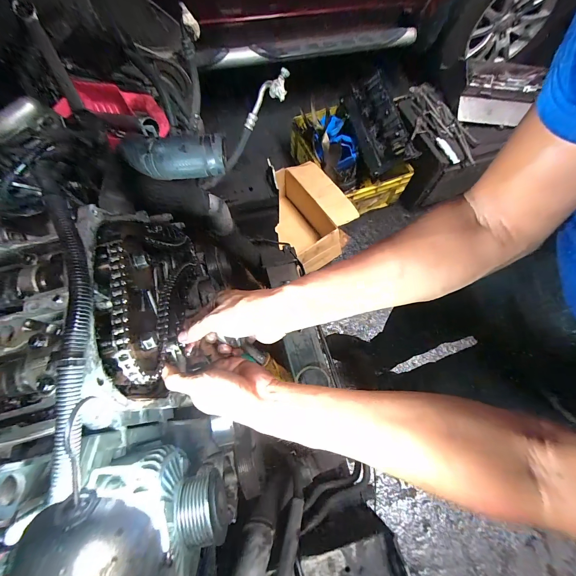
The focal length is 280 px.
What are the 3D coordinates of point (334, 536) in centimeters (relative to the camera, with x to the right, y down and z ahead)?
(9.7, 52.4, 59.7)

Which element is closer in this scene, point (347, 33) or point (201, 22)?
point (201, 22)

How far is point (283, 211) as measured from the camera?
1408 millimetres

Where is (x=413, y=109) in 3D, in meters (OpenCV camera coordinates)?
(0.612, -0.868, 1.379)

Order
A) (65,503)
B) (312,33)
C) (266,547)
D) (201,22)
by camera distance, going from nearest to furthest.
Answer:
(65,503)
(266,547)
(201,22)
(312,33)

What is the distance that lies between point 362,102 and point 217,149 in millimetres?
1547

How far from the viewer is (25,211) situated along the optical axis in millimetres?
337

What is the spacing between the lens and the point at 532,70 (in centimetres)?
136.0

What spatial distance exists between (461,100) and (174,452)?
1.659 metres

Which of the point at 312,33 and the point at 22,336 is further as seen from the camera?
the point at 312,33

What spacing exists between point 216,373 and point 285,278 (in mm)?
561

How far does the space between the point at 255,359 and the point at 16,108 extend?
1.465 ft

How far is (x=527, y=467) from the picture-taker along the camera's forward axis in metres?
0.222

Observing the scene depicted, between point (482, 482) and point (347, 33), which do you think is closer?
point (482, 482)

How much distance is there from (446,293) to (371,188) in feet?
3.690

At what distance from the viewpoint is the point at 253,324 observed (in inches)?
12.81

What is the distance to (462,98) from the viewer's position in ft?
4.120

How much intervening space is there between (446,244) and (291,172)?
3.640 ft

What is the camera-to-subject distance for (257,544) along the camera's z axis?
0.525 meters

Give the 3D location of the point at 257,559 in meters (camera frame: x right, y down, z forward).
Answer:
(-0.054, 0.480, 0.502)

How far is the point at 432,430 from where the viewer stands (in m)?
0.250

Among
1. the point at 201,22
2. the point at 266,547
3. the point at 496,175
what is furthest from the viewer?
the point at 201,22

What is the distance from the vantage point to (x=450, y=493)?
0.785ft
